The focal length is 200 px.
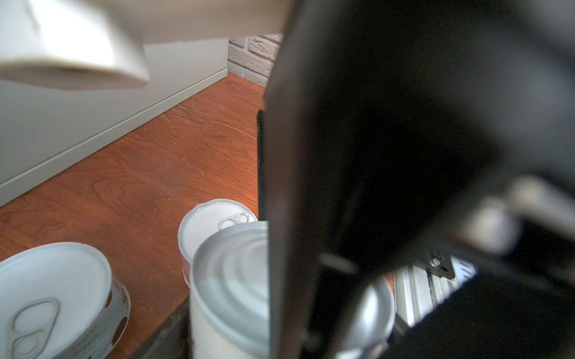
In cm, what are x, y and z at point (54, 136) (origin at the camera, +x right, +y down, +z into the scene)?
(-26.5, -5.6, 23.5)

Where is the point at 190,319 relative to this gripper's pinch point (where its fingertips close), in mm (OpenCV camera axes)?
(-32, -7, -22)

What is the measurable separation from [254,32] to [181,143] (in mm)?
332

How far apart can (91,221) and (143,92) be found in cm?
20.9

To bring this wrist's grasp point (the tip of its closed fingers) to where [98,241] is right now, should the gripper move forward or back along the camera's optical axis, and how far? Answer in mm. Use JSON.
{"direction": "forward", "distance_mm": 121}

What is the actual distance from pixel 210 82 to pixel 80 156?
326 mm

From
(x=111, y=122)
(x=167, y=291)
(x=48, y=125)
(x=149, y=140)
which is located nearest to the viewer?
(x=167, y=291)

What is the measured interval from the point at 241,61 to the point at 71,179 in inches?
21.23

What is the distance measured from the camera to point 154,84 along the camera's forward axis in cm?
34.8

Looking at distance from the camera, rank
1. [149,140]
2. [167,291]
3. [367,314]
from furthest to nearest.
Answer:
[149,140] > [167,291] > [367,314]

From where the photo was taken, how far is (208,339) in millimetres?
58

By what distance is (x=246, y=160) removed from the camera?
0.364m

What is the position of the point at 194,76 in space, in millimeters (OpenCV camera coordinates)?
(-192, -228, 442)

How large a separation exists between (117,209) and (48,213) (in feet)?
0.203

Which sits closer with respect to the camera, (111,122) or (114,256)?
(114,256)

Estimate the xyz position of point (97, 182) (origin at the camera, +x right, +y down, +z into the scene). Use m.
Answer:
(-0.237, -0.006, 0.258)

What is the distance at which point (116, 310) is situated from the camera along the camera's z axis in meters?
0.154

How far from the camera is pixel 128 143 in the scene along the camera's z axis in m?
0.316

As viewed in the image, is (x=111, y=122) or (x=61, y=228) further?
(x=111, y=122)

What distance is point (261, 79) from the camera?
0.640m

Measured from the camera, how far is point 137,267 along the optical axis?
20.9cm

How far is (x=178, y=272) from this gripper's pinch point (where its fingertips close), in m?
0.169

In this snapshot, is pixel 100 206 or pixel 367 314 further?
pixel 100 206

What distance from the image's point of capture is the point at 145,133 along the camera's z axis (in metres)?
0.339

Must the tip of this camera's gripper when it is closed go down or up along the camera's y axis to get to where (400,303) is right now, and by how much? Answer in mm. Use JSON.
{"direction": "down", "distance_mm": 92}

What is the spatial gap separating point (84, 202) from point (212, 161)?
0.164 m

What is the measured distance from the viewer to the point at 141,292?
19.6 cm
